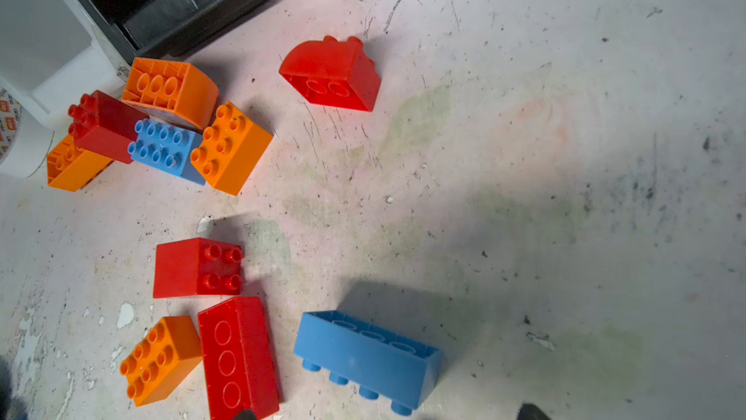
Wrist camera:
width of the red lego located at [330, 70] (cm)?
3.8
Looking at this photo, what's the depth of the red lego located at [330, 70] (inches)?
6.6
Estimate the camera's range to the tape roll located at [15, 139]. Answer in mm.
316
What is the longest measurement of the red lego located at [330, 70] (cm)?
5.6
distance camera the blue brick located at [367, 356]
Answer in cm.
13.6
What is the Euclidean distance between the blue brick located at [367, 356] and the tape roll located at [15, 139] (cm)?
43.1
